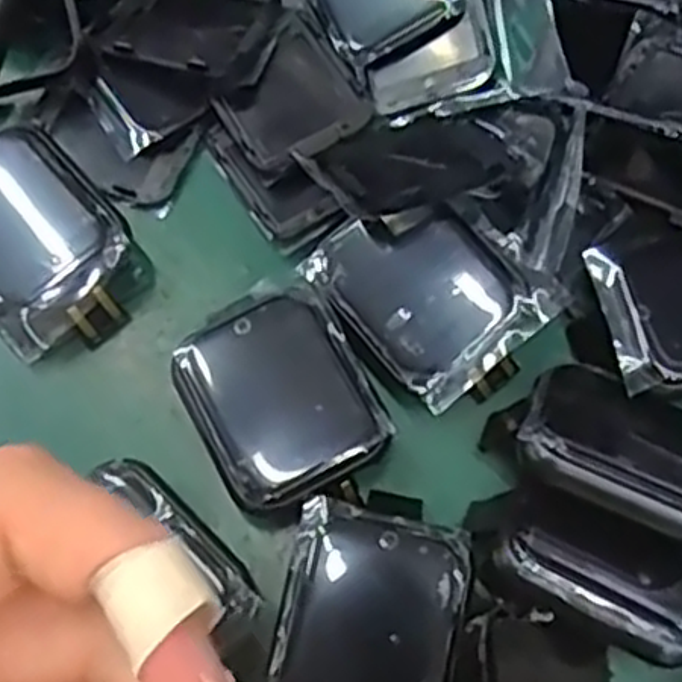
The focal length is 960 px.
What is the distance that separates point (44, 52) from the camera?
23.6 centimetres

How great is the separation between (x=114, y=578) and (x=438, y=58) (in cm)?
15.2

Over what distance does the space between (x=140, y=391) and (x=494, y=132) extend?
4.00 inches

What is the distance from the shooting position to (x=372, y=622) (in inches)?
7.31

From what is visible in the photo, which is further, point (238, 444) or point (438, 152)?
point (438, 152)

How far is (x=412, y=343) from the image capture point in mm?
203

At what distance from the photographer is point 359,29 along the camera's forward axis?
0.23 meters

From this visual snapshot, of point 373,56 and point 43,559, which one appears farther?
point 373,56

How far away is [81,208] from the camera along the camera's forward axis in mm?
212

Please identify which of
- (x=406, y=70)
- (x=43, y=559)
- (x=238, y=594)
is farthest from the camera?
(x=406, y=70)

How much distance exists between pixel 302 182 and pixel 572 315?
0.07 m

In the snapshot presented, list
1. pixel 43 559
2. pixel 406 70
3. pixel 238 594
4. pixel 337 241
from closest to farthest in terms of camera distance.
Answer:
pixel 43 559 → pixel 238 594 → pixel 337 241 → pixel 406 70

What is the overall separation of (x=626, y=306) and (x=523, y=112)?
0.05 metres

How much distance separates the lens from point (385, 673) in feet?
0.60

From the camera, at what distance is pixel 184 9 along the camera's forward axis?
24.5 cm

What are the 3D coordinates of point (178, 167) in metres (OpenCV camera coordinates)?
(-0.040, -0.042, 0.233)

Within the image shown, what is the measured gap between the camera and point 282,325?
204mm

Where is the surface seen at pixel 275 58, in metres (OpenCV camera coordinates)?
(-0.016, -0.070, 0.238)

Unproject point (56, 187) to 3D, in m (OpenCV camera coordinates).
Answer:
(-0.063, -0.034, 0.213)

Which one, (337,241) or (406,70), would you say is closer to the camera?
(337,241)

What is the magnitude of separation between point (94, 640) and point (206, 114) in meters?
0.14

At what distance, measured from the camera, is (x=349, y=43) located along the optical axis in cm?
23.3

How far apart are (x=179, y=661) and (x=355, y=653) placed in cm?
6.7
